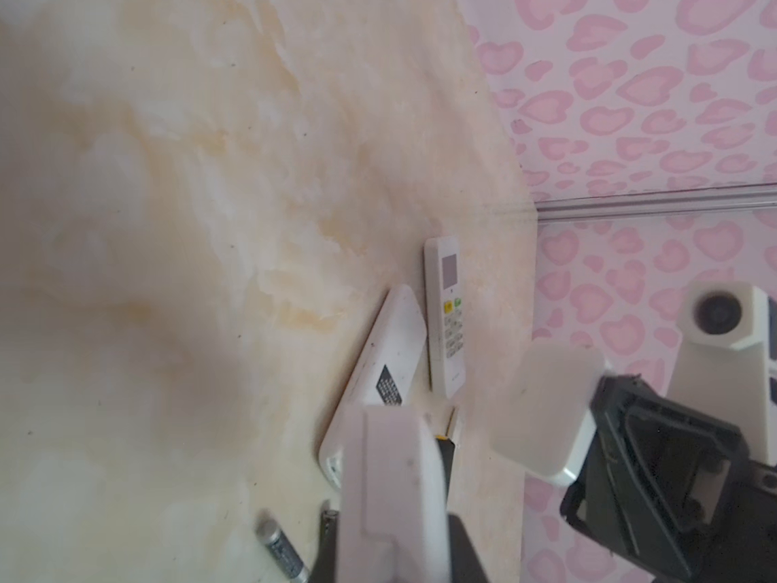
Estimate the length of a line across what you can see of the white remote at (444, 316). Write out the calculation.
Real span ≈ 13.0 cm
Edges: (441, 237), (448, 397)
Apparent span = √((448 - 441)² + (397 - 237)²) = 160 px
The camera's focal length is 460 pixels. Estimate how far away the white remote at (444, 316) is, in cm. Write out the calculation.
Depth = focal length · real span / apparent span = 460 · 13.0 / 160 = 37.4 cm
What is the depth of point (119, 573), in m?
0.155
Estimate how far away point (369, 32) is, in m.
0.308
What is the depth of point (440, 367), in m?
0.390
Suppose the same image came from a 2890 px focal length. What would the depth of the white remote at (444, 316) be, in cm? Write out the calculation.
Depth = focal length · real span / apparent span = 2890 · 13.0 / 160 = 234.8 cm
